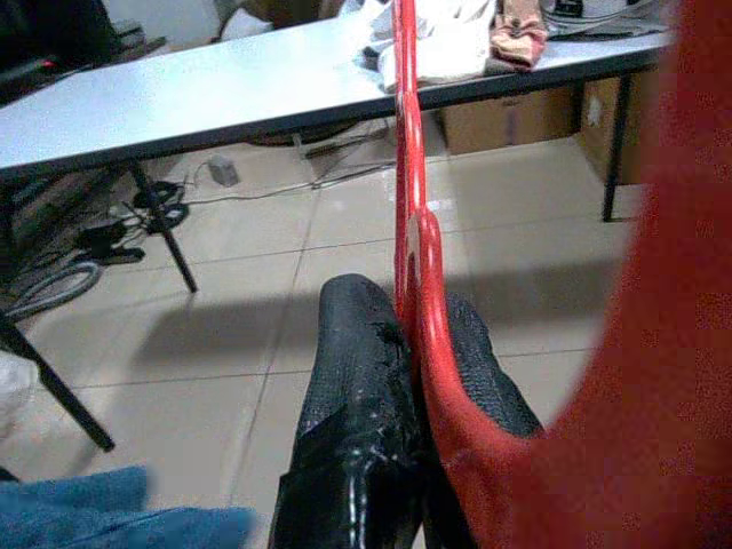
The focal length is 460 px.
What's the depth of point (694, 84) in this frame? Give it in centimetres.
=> 5.5cm
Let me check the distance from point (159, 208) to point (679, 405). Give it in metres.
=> 1.392m
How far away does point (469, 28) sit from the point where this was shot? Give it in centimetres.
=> 52.7cm
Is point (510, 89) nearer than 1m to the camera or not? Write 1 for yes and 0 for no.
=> 1
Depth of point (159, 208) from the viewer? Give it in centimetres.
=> 129.1cm
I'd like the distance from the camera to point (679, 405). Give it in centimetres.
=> 5.4cm
